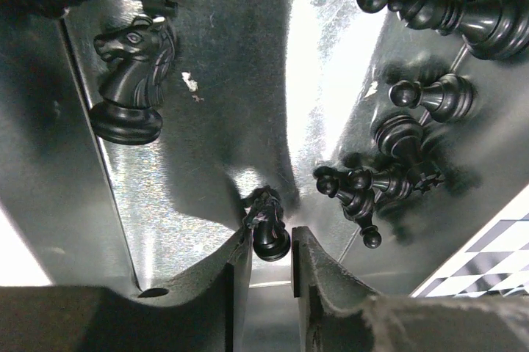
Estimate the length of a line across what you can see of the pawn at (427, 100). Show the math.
Physical size ≈ 2.3 cm
Opposite edges: (397, 105), (473, 94)
Size in the image = √((473 - 397)² + (105 - 94)²) = 77 px
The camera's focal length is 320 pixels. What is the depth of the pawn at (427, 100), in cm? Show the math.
Depth = focal length × physical size / size in the image = 320 × 2.3 / 77 = 9.6 cm
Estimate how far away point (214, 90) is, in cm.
9.5
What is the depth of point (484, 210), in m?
0.092
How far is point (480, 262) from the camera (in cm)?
20.4
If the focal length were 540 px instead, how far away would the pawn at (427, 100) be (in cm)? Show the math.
Depth = focal length × physical size / size in the image = 540 × 2.3 / 77 = 16.1 cm
